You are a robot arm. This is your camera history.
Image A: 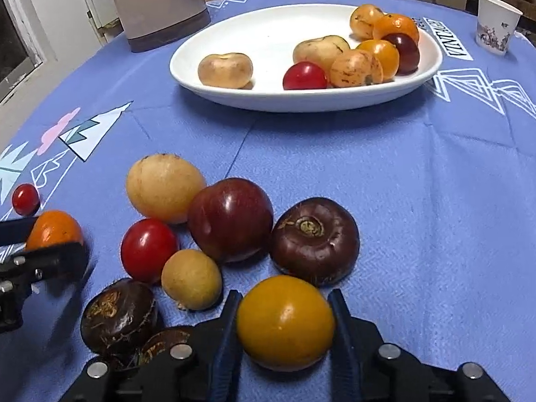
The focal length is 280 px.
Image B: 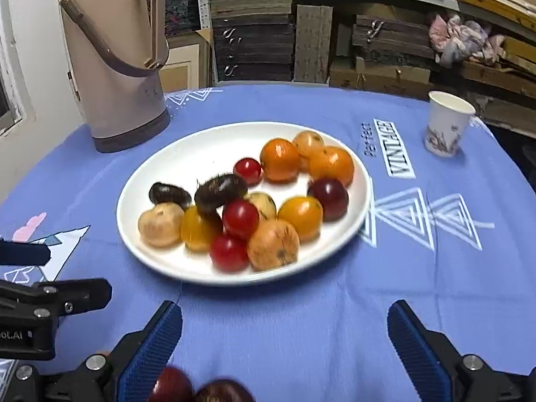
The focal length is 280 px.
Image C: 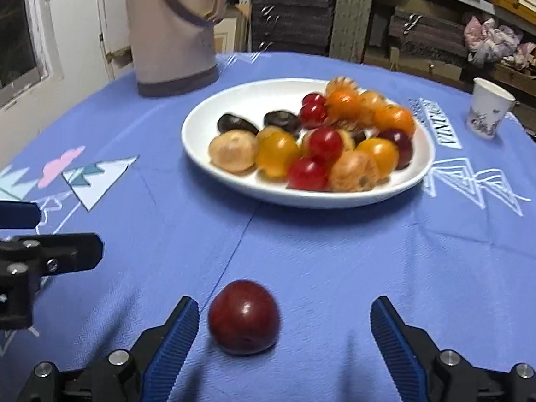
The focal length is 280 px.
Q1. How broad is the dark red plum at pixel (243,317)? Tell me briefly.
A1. Roughly 1.6 inches.

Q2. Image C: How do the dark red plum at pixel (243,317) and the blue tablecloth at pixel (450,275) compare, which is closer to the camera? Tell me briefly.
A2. The dark red plum, I think.

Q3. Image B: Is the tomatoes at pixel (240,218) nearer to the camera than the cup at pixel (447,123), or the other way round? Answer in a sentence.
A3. The tomatoes are closest.

